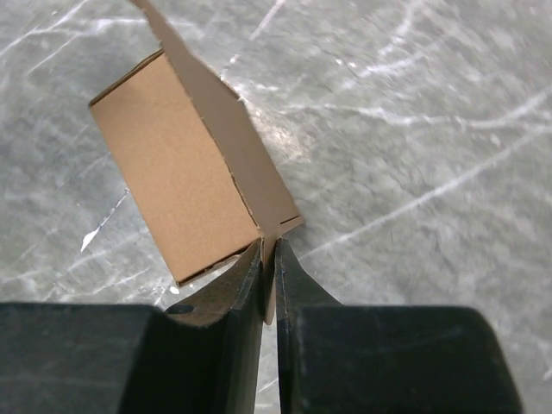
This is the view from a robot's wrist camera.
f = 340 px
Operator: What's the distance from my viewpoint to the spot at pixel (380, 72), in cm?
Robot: 26.2 cm.
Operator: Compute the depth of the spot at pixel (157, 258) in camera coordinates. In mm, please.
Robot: 280 mm.
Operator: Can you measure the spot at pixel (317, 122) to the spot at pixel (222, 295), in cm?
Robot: 20.6 cm.
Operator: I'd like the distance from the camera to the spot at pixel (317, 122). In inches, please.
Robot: 10.5 in.
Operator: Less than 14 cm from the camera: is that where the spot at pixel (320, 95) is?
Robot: Nope.
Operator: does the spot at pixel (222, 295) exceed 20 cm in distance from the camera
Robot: Nope.
